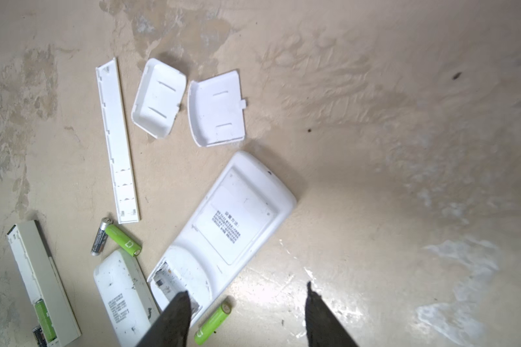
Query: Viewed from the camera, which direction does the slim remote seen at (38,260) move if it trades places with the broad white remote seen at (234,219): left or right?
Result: right
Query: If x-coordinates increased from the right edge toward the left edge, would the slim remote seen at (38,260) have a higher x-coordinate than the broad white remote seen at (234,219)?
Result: yes
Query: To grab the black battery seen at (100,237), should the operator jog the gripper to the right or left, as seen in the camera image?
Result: left
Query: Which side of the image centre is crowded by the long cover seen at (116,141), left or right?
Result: left
